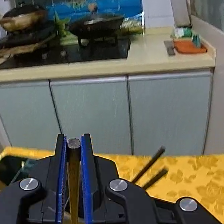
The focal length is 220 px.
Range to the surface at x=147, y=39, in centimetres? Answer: approximately 128.9 centimetres
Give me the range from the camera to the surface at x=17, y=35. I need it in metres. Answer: approximately 1.123 metres
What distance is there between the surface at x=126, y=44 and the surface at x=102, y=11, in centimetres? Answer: approximately 34.4 centimetres
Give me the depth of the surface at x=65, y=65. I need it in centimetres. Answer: approximately 101.2 centimetres
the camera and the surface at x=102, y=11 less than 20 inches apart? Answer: no
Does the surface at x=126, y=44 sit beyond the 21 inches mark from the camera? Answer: yes
